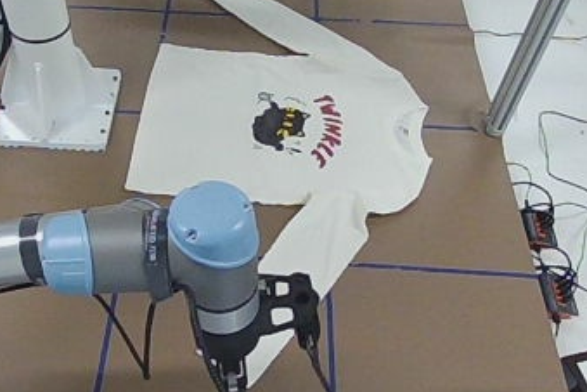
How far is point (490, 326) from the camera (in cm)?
115.7
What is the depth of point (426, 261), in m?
1.245
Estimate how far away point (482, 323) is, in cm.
116.2
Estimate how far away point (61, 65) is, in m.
1.329
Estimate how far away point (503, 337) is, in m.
1.147
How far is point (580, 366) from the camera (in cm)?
115.0
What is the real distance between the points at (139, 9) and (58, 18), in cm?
52.0
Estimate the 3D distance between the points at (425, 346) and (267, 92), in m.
0.717
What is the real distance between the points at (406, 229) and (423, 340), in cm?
25.6
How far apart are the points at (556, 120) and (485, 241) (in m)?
0.591
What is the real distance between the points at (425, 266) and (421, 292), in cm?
6.3
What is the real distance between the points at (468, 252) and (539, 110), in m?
0.641
